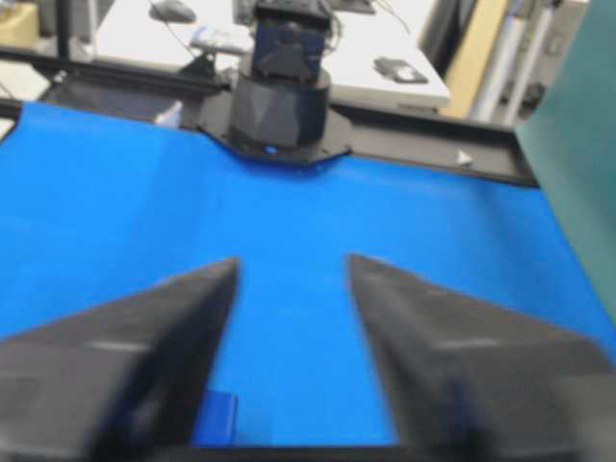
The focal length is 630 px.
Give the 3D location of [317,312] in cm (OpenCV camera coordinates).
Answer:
(1.2, 6.7, 57.6)

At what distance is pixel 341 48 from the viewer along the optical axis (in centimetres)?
128.8

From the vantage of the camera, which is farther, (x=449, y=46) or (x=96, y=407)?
(x=449, y=46)

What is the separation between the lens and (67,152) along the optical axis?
0.704 meters

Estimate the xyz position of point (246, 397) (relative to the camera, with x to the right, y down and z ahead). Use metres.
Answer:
(-0.044, 0.121, 0.482)

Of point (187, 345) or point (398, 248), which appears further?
point (398, 248)

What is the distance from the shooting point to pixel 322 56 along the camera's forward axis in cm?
76.0

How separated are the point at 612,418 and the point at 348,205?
64.9 cm

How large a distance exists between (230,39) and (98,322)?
3.763 feet

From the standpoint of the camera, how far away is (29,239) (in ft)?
1.884

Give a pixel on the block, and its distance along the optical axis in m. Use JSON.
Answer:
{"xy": [217, 419], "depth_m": 0.405}

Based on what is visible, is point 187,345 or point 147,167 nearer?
point 187,345

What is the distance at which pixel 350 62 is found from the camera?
1233mm

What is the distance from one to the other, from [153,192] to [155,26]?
602 millimetres

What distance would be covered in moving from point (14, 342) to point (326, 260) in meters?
0.554

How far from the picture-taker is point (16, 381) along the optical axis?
0.264ft

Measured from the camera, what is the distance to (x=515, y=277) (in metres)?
0.669

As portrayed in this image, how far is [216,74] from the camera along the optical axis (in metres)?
0.946
